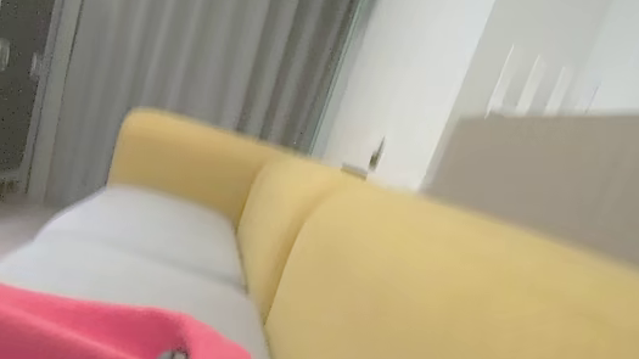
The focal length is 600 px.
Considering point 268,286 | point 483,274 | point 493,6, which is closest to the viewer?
point 483,274

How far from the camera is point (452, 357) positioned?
0.543 metres

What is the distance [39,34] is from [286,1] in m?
1.257

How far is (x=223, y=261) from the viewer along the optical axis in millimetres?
1628

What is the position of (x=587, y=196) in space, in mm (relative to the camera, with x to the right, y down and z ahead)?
(402, 34, 1032)

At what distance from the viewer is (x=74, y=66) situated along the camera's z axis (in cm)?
320.0

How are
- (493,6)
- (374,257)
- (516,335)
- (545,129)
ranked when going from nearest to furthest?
(516,335) < (374,257) < (545,129) < (493,6)

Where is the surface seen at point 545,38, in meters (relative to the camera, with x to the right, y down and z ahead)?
(0.521, -0.317, 1.666)

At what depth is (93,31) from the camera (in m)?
3.209

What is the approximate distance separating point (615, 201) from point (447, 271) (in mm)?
418

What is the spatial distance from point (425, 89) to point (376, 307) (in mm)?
1236

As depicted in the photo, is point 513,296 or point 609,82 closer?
point 513,296

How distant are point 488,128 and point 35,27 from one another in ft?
7.104

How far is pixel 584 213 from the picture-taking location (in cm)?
101.8

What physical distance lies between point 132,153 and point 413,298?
2037 millimetres

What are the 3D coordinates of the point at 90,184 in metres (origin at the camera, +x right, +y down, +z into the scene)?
(-1.252, 0.003, 3.245)

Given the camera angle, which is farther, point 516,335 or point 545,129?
point 545,129

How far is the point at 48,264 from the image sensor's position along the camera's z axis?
1.017 meters

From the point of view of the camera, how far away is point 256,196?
222.9 centimetres

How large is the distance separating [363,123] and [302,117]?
1.006m

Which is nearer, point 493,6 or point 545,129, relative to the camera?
point 545,129

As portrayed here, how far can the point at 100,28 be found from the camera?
10.549 feet

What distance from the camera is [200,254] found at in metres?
1.573
